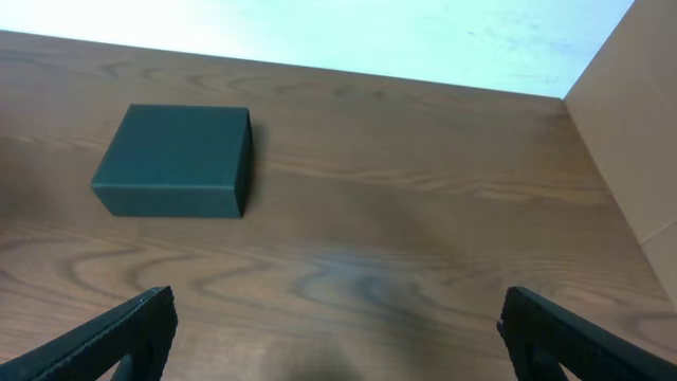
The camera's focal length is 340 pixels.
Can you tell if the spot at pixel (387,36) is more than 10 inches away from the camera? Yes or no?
Yes.
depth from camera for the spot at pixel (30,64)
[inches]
Roughly 30.2 inches.
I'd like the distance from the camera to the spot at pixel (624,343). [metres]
Roughly 0.065 metres.
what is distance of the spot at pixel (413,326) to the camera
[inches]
Roughly 18.5 inches.
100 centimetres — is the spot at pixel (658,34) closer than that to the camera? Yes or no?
Yes.
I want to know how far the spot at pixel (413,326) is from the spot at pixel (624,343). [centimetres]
Roughly 43.8 centimetres.
